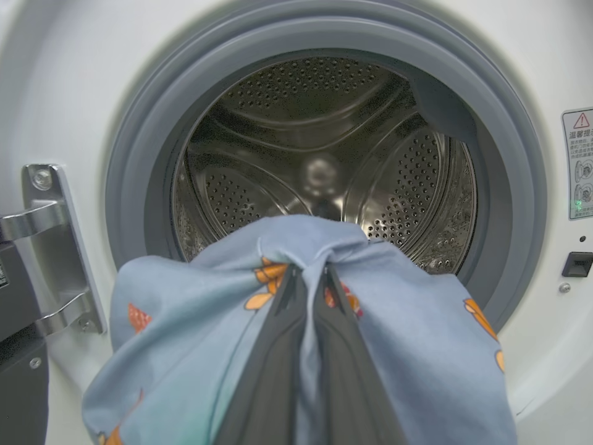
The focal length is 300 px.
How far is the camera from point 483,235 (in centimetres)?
24.7

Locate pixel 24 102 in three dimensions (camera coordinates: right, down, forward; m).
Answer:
(-0.167, -0.074, 0.189)

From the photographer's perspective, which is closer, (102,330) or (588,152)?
(588,152)

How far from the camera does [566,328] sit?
0.797 ft

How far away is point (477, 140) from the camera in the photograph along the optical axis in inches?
8.29

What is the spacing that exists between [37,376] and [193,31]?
0.797 feet

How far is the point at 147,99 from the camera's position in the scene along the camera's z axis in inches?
7.33

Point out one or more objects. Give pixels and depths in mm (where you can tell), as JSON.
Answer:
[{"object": "gasket", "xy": [510, 185], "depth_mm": 202}, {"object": "drum", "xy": [319, 142]}]

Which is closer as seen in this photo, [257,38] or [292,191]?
[257,38]

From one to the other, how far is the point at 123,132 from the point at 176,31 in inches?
2.75

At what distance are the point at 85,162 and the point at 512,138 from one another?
0.282 meters

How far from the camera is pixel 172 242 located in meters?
0.281

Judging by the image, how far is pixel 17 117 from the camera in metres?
0.192

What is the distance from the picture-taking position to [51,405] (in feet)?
0.877

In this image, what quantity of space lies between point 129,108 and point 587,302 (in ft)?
1.228

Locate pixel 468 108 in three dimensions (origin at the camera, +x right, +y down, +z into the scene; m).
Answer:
(0.118, -0.078, 0.197)

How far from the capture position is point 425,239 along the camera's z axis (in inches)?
23.49

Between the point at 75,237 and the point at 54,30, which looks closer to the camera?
the point at 54,30
